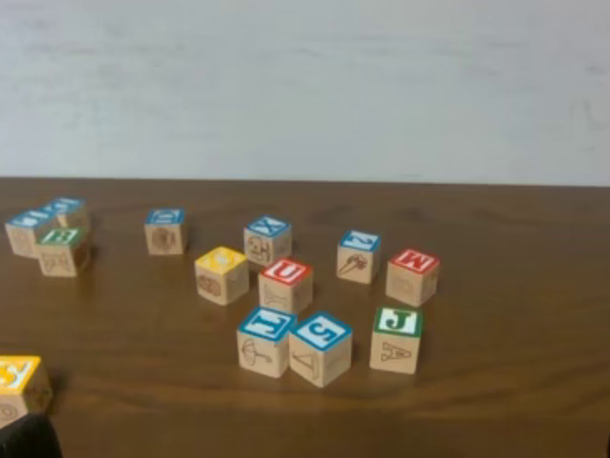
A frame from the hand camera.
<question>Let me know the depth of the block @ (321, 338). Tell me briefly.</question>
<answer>In camera coordinates, the block @ (321, 338) has a depth of 33.7 centimetres.</answer>
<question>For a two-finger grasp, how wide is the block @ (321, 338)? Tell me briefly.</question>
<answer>Width-wise, the block @ (321, 338) comes in at 3.9 centimetres.</answer>
